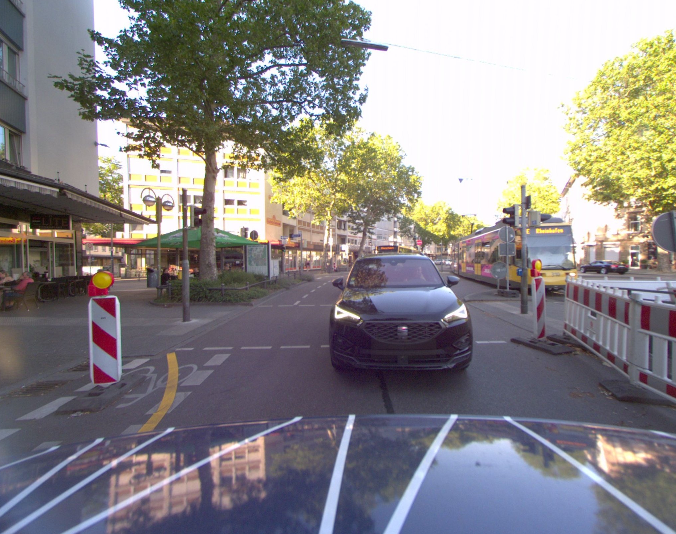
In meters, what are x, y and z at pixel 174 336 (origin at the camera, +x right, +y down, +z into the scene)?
(-3.67, 1.56, 7.04)

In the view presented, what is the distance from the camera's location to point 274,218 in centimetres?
3464

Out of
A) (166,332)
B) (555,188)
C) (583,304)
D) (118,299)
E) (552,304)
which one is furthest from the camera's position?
(555,188)

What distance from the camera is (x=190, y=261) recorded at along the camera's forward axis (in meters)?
40.4

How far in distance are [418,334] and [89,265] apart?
30.3 m

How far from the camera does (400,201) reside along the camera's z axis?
143ft

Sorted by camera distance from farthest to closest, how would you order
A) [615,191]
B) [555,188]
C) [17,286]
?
1. [555,188]
2. [615,191]
3. [17,286]

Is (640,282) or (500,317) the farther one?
(640,282)

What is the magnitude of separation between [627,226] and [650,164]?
62.8 feet

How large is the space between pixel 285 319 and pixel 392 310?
531 centimetres

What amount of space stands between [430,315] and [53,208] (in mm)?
14465

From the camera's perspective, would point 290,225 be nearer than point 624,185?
No

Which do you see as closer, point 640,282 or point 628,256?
point 640,282

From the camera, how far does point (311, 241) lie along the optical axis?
4593 cm

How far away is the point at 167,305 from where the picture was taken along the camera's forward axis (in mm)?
10560

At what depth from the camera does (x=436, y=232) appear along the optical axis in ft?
229

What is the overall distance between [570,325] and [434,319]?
302 cm

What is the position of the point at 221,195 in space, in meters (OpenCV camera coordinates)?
(-11.81, -7.37, 31.40)

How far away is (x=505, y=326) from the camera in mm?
7036

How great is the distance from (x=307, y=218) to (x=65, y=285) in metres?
33.6

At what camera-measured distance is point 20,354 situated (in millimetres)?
5800

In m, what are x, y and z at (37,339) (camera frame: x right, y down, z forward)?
(-6.44, 1.55, 6.85)

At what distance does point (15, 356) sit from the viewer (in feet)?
18.7
